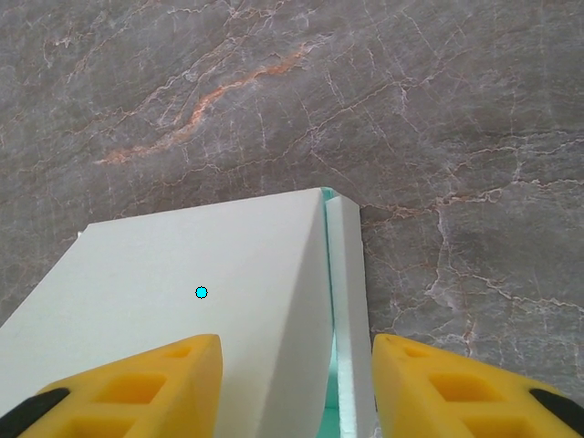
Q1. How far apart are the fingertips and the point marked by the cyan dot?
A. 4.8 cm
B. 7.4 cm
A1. A

